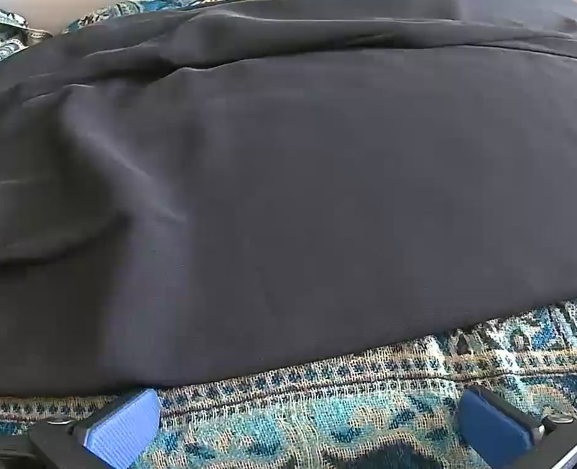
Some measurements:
Of the spot at pixel [268, 196] and the patterned blue cover at [377, 386], which lies nearer to the camera? the patterned blue cover at [377, 386]
Can you measure the dark pants at [314, 186] to the patterned blue cover at [377, 386]? A rough figure will do. 9 cm
What's the range from the camera to the dark pants at [314, 186]? A rough figure will do. 19 cm
Measure how far the spot at pixel [418, 156] and the spot at pixel [226, 404] are from each other. A rough figure will do. 13 cm
Is distance camera to the spot at pixel [418, 156] smaller than 47 cm? yes
Is the spot at pixel [205, 442] out past 20 cm from the camera? no
